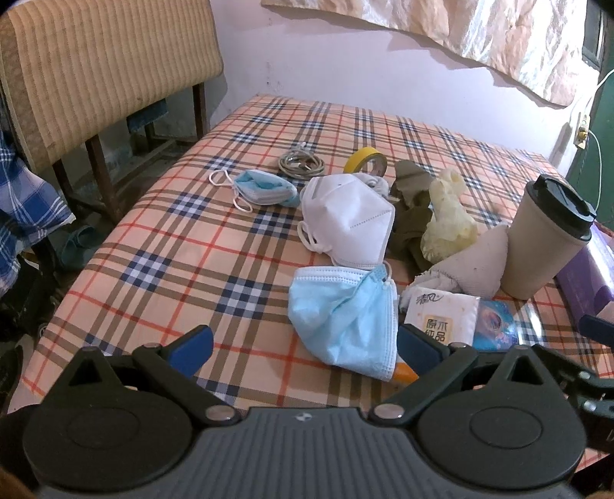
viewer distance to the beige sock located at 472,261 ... 9.1 inches
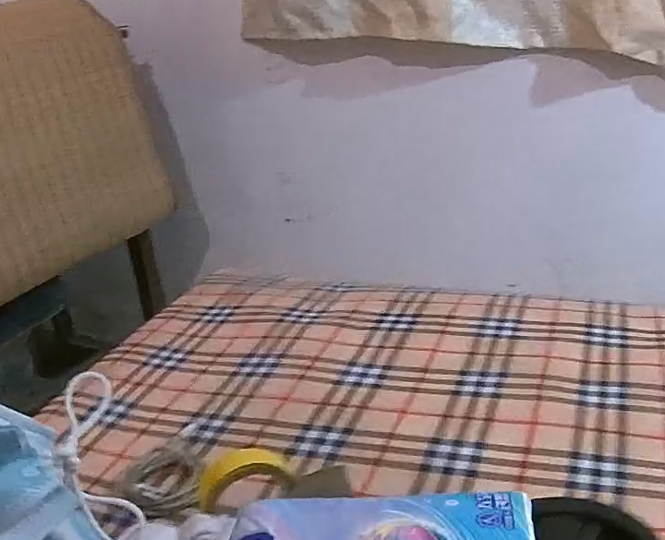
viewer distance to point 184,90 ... 50.7 inches
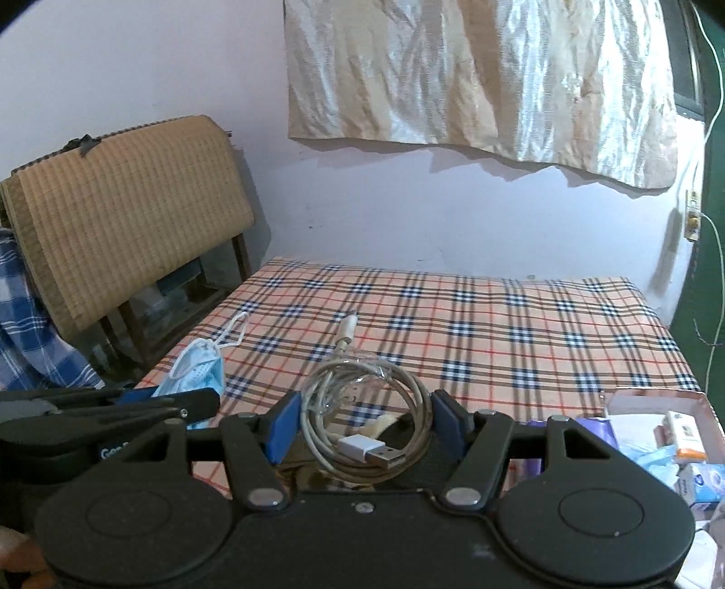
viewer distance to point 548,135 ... 30.3 inches
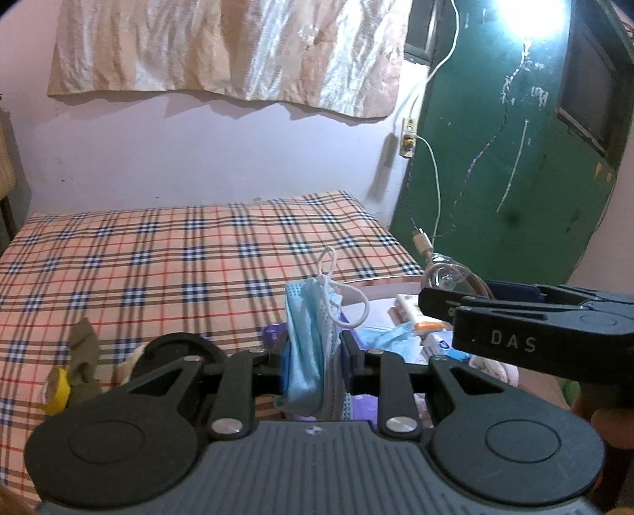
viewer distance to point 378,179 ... 48.1 inches
